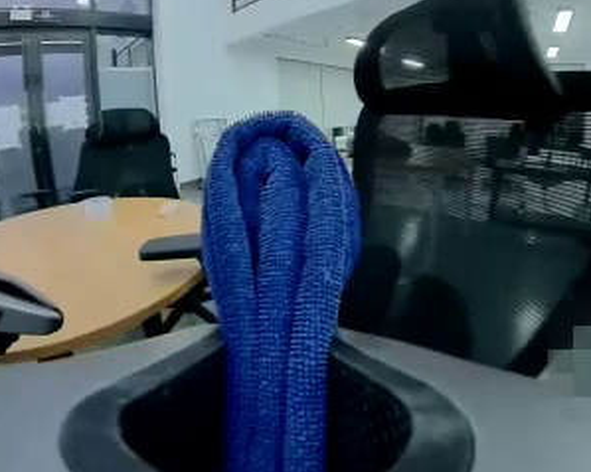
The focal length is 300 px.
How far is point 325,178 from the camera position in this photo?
0.098m

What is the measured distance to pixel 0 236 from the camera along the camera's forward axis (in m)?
0.764

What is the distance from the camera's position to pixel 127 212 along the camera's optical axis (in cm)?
102.3

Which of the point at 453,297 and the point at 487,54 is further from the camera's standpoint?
the point at 453,297

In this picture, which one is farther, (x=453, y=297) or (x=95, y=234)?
(x=95, y=234)

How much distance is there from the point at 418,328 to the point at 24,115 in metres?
4.664

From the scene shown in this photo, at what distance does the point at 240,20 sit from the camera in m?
4.022

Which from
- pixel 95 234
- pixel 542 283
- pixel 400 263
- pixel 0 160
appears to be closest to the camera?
pixel 542 283

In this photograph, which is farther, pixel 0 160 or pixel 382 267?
pixel 0 160

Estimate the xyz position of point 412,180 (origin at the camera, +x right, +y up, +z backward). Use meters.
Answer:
(0.180, 0.081, -0.439)

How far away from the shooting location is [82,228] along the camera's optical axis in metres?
0.867

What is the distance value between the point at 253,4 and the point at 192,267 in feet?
15.716

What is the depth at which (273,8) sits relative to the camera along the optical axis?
11.593 feet

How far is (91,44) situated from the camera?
10.100ft

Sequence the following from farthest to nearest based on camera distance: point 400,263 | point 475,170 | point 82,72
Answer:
1. point 82,72
2. point 400,263
3. point 475,170

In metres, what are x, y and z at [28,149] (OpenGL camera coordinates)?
(-3.505, 0.996, -2.948)

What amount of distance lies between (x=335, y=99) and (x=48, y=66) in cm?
602.2

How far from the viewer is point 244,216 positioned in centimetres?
9.7

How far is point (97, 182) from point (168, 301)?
3.261 feet

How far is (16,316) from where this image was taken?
21.3cm

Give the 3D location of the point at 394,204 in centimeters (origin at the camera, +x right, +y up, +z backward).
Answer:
(16.1, 4.8, -47.5)

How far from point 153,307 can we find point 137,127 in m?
1.188

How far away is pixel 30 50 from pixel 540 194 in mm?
4907
